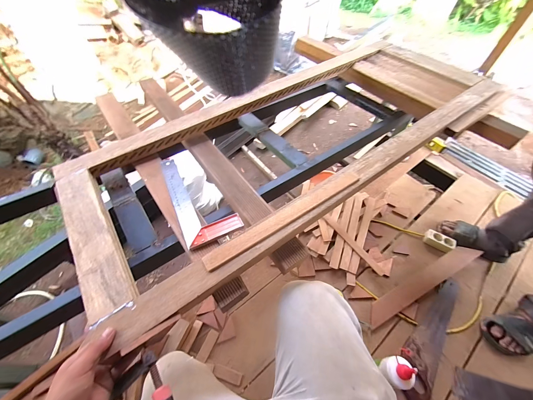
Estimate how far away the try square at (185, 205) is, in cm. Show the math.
Opposite edges: (167, 160), (207, 245)
True size ≈ 23.6 cm
Size in the image = √((207 - 167)² + (245 - 160)²) = 94 px
Focal length ≈ 230 px
Depth = focal length × true size / size in the image = 230 × 23.6 / 94 = 57.7 cm
